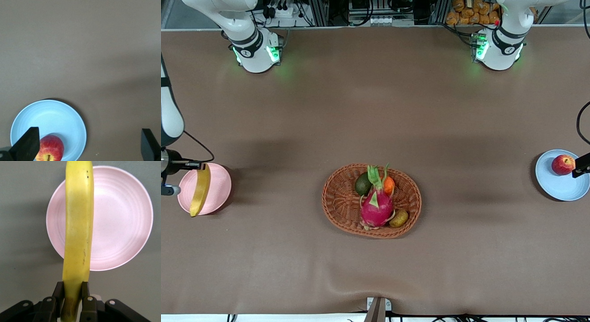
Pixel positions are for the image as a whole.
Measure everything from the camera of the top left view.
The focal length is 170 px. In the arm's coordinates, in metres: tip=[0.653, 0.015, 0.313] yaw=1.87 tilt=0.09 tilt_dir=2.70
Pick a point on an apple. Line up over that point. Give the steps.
Apple: at (50, 150)
Spot straight below the gripper: (91, 92)
Error right in the picture ≈ -0.103 m
Error up in the picture ≈ -0.133 m
Picture right, in the arm's axes = (cos(yaw), sin(yaw)) = (cos(1.87), sin(1.87)) = (-0.295, 0.956)
Picture up, in the arm's axes = (-sin(yaw), cos(yaw)) = (-0.956, -0.295)
Move = error right × picture right + error up × picture up = -0.103 × (-0.295, 0.956) + (-0.133) × (-0.956, -0.295) = (0.158, -0.059) m
Target = tip + move = (0.653, 0.015) + (0.158, -0.059) = (0.811, -0.044) m
Distance to move = √(0.158² + (-0.059)²) = 0.169 m
Lined up before moving (within 0.02 m)? 0.169 ≥ 0.02, so no
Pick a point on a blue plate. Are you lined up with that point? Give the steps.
Blue plate: at (53, 118)
Spot straight below the gripper: (91, 92)
Error right in the picture ≈ -0.104 m
Error up in the picture ≈ -0.067 m
Picture right, in the arm's axes = (cos(yaw), sin(yaw)) = (cos(1.87), sin(1.87)) = (-0.295, 0.956)
Picture up, in the arm's axes = (-sin(yaw), cos(yaw)) = (-0.956, -0.295)
Move = error right × picture right + error up × picture up = -0.104 × (-0.295, 0.956) + (-0.067) × (-0.956, -0.295) = (0.095, -0.080) m
Target = tip + move = (0.653, 0.015) + (0.095, -0.080) = (0.748, -0.065) m
Distance to move = √(0.095² + (-0.080)²) = 0.124 m
Lined up (within 0.02 m)? 0.124 ≥ 0.02, so no
